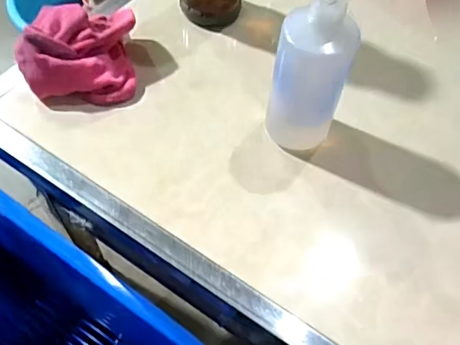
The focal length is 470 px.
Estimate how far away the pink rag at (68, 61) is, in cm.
52.4
